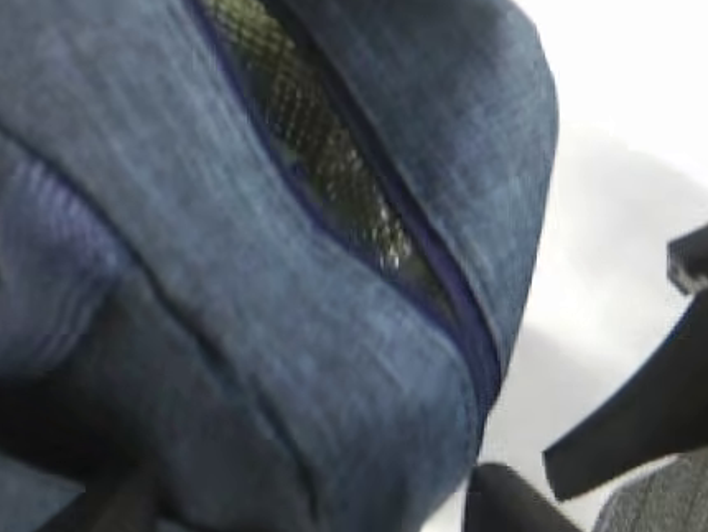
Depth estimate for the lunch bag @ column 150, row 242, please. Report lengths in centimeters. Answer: 10.6 cm
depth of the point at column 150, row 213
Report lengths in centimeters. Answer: 10.8 cm
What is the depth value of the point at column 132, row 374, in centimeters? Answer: 12.3 cm
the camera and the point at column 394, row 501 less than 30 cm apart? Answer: yep
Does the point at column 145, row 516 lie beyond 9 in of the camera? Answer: nope
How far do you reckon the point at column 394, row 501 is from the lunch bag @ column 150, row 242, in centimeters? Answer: 5.8 cm
